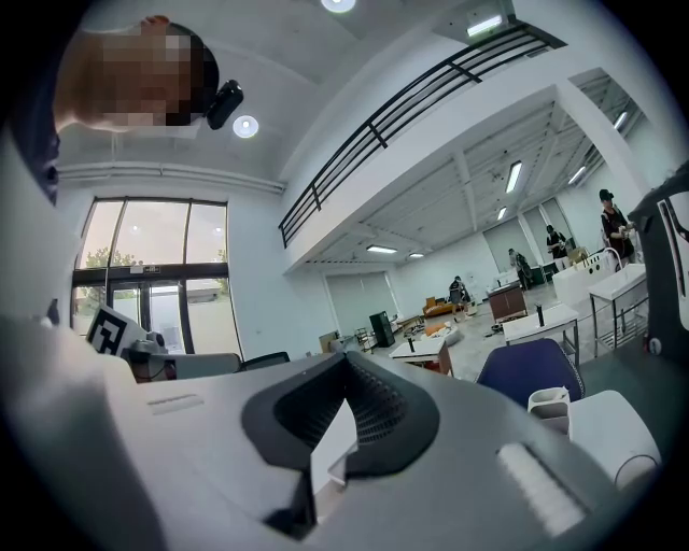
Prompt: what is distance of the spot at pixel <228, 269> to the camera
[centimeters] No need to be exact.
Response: 294 centimeters

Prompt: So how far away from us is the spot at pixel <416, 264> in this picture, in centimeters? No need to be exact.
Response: 618 centimeters

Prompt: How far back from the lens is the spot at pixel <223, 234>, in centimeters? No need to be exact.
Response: 322 centimeters

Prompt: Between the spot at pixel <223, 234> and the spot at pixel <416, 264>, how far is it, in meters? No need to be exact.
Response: 6.40 meters

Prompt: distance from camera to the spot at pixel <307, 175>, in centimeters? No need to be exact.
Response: 326 centimeters

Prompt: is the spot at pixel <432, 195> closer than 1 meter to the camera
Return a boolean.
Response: false

